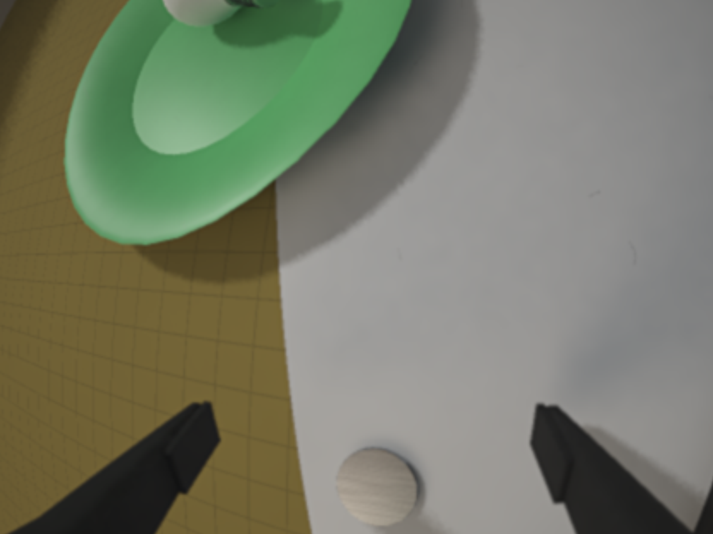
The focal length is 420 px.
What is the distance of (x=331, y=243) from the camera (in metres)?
0.120

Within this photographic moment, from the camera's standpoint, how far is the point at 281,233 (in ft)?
0.416

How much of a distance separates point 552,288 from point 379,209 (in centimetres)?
5.2

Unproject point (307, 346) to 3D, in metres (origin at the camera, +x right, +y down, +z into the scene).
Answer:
(-0.014, 0.023, 0.118)

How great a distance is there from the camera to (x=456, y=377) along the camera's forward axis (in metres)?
0.102

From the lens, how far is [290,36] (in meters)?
0.137

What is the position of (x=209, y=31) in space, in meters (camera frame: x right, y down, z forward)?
(-0.065, -0.102, 0.155)

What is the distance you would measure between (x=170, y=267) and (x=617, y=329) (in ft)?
0.476

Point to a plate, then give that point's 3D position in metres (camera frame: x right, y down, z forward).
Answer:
[237,79], at (-0.045, -0.070, 0.141)

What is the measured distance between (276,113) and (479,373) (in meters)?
0.097

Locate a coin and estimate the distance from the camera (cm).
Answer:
(377,486), 10.2 cm

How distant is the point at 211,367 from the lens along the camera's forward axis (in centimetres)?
13.0

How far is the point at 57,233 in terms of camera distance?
180 mm

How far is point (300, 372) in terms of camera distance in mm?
117

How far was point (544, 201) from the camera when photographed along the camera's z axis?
10.1 cm
